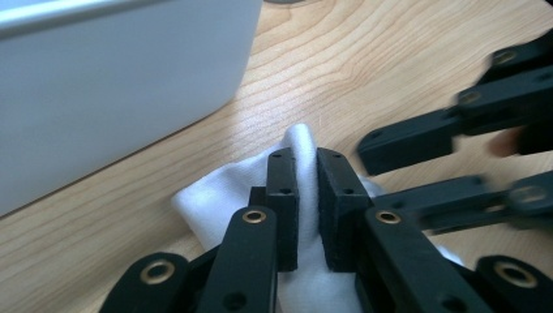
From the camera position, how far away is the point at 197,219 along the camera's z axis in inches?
5.87

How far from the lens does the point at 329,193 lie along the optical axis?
0.087m

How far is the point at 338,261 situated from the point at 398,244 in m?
0.026

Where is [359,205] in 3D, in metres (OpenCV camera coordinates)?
(0.023, 0.013, 0.079)

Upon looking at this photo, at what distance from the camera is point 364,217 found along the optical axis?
7.2 cm

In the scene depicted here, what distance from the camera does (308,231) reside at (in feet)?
0.319

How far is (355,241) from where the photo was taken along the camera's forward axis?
0.264 ft

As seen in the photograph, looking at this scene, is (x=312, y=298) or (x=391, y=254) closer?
(x=391, y=254)

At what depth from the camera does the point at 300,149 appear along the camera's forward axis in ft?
0.422

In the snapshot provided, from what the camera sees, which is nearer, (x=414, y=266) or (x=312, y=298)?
(x=414, y=266)

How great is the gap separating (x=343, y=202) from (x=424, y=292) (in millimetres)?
33

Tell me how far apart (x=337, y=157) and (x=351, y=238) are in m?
0.043

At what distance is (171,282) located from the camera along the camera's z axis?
5.6 cm

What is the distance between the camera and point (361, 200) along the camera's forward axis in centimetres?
7.8

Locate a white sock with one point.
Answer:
(222, 196)

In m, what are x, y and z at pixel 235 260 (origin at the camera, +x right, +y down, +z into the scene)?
(-0.008, 0.021, 0.058)
